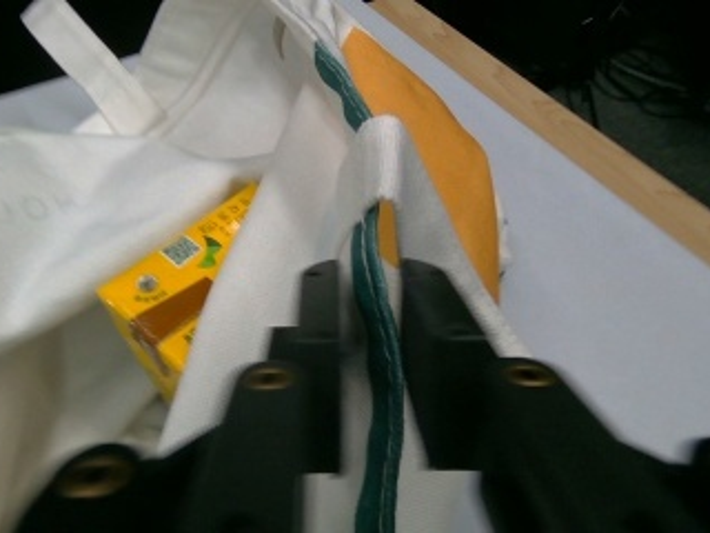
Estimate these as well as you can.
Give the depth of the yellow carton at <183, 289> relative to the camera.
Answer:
14.2 centimeters
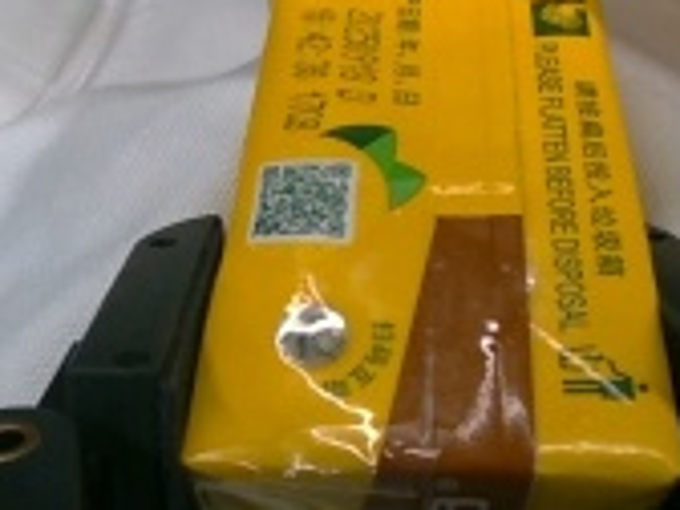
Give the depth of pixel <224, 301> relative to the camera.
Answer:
8.2 centimeters
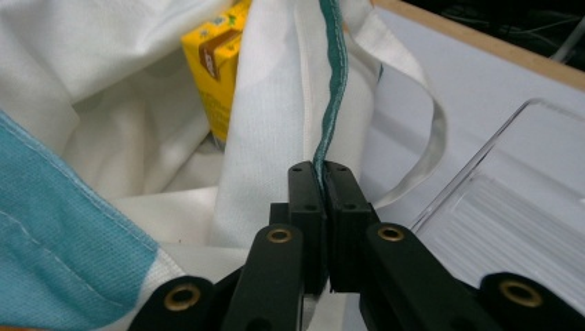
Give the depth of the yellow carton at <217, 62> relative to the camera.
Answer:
18.1 centimeters
